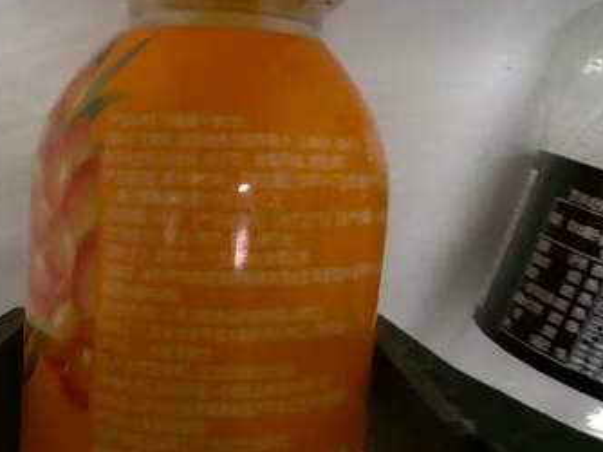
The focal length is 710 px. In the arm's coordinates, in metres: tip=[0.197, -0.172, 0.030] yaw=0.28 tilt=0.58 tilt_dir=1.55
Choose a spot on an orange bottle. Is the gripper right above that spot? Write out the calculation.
Orange bottle: pixel (206, 297)
Where the gripper would land: (193, 327)
Offset right in the image ≈ -0.005 m
Offset up in the image ≈ 0.025 m
Image right, in the arm's axes = (cos(yaw), sin(yaw)) = (cos(0.28), sin(0.28)) = (0.961, 0.276)
Image up, in the arm's axes = (-sin(yaw), cos(yaw)) = (-0.276, 0.961)
Move = offset right * image right + offset up * image up = -0.005 * (0.961, 0.276) + 0.025 * (-0.276, 0.961) = (-0.012, 0.023) m
Goal = tip + move = (0.197, -0.172) + (-0.012, 0.023) = (0.185, -0.149) m
Distance to move = sqrt((-0.012)^2 + 0.023^2) = 0.026 m
Lined up (within 0.02 m)? 0.026 >= 0.02, so no
